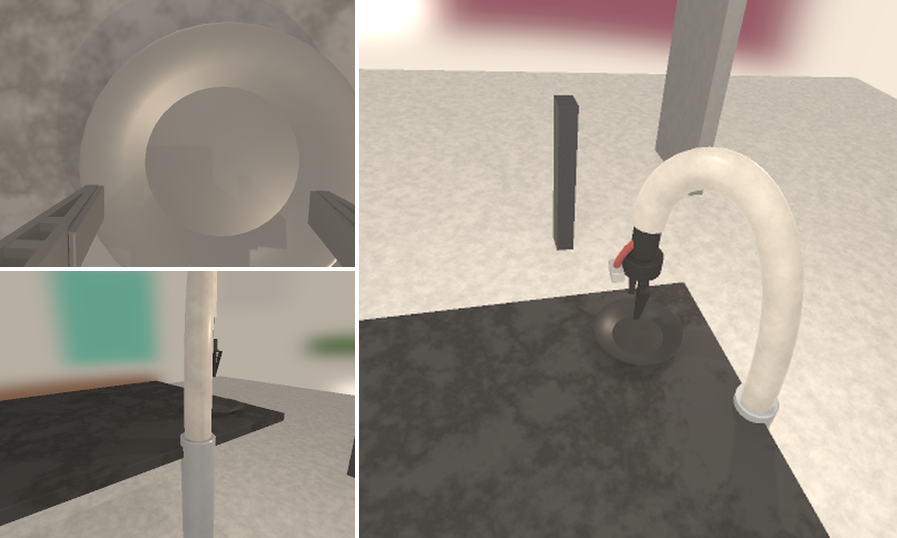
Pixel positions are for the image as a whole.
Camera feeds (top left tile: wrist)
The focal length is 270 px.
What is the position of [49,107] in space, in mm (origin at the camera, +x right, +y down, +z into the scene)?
(-100, -21, 212)

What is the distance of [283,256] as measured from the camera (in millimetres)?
225

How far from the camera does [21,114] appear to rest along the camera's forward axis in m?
0.213

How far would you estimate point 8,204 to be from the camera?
0.231m

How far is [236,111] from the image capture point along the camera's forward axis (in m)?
0.208

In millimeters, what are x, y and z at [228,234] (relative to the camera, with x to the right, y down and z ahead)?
(40, 77, 232)

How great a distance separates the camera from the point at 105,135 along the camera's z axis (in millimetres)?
199

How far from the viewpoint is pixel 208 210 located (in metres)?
0.227

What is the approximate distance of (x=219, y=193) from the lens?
0.224 metres

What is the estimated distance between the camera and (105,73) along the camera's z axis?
0.673ft

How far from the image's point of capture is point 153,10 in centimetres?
19.4

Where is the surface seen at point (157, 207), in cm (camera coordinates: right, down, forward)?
(-1.6, 5.6, 22.6)
